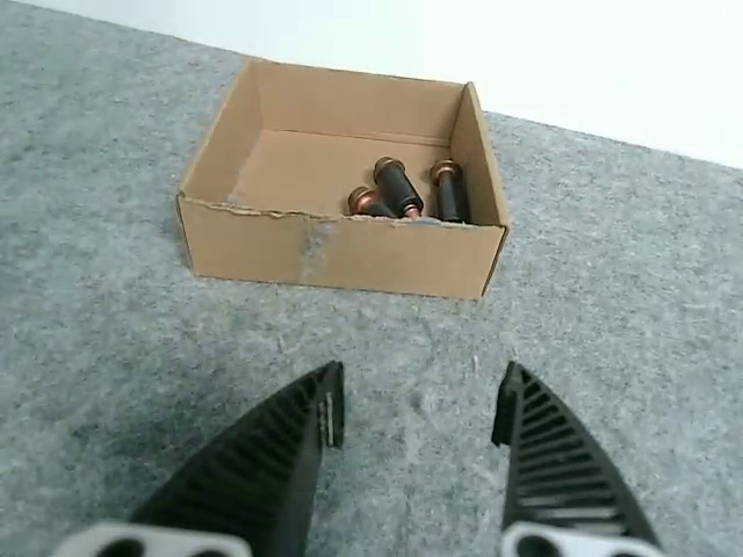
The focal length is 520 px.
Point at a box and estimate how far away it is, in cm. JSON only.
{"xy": [338, 248], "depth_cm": 24.5}
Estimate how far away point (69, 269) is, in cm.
25.8
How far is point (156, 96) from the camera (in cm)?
38.6
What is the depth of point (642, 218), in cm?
34.3
